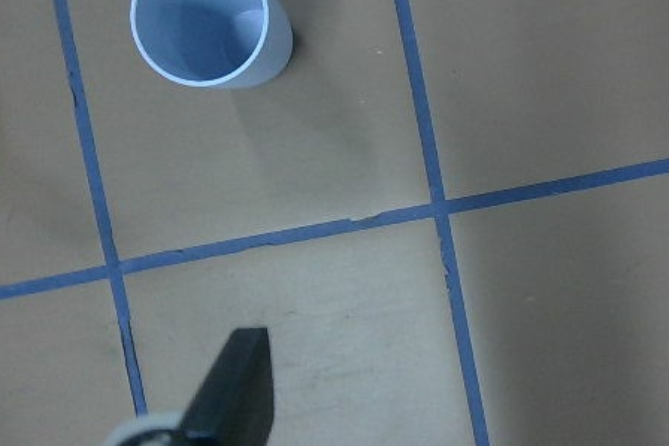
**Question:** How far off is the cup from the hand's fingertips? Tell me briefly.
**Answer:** Distance from the claw tips to the cup is estimated at 37.2 cm.

